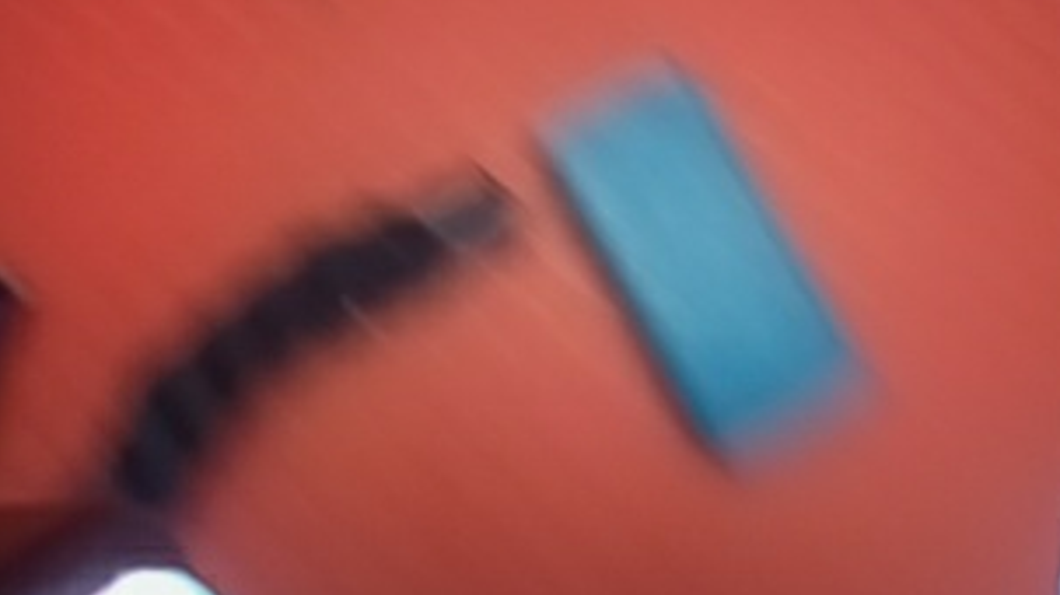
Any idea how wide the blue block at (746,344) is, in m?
0.029 m
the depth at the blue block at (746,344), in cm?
20.1 cm
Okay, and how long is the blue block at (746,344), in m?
0.066 m
